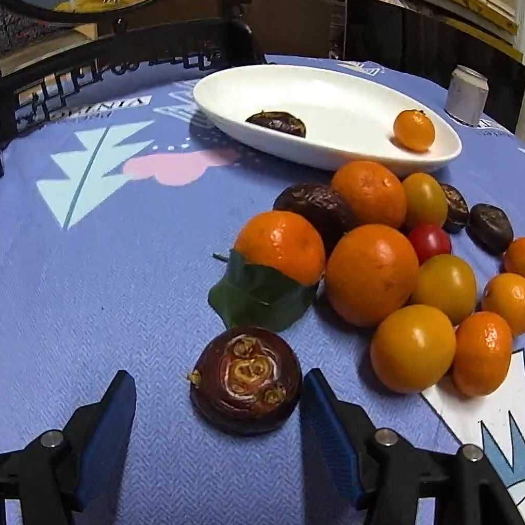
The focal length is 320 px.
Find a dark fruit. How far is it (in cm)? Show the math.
Position in the image: (246, 377)
Edge pixels: (219, 429), (275, 334)
Apparent size = √((275 − 219)² + (429 − 334)²) = 110 px
Actual size ≈ 4.0 cm
Distance = focal length × actual size ÷ apparent size = 320 × 4.0 ÷ 110 = 11.6 cm
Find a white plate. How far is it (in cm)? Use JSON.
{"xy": [347, 114], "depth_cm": 28.1}
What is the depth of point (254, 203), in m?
0.19
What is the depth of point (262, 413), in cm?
10.1
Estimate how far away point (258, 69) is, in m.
0.30
